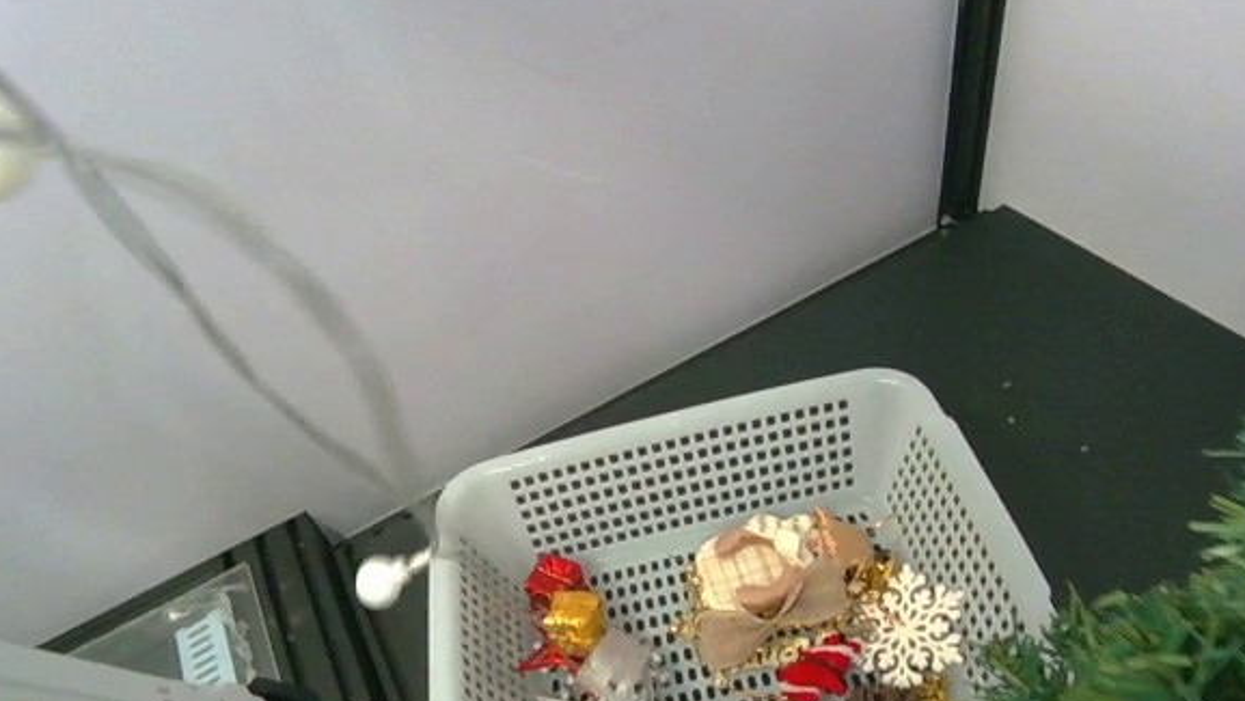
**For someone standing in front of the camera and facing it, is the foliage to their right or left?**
Left.

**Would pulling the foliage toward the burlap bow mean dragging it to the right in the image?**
No.

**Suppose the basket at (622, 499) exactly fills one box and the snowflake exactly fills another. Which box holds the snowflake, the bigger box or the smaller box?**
The smaller box.

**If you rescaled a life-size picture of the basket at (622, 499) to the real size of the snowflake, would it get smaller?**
Yes.

